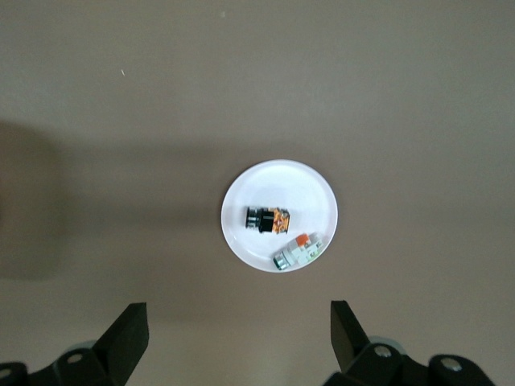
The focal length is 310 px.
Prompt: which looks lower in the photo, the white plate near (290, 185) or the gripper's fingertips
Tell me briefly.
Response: In the photo, the gripper's fingertips appear lower than the white plate near (290, 185).

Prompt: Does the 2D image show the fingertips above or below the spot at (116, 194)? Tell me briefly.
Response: In the 2D image, the fingertips are below the spot at (116, 194).

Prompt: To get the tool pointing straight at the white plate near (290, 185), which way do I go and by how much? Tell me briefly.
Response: Slide 6.4 centimeters to the right and 3.5 centimeters up.

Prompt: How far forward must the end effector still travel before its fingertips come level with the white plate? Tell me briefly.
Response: Approximately 33.4 centimeters.

